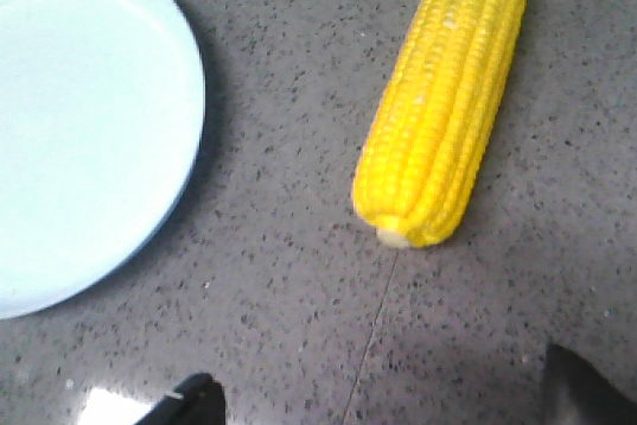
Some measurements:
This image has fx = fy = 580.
Q1. Which half of the picture (right or left) would you mask so that the corn at (425,144) disappears?
1: right 2: left
A1. 1

Q2. Would turning the camera right reduce the error in centring the whole plate at (103,94)?
1: yes 2: no
A2. 2

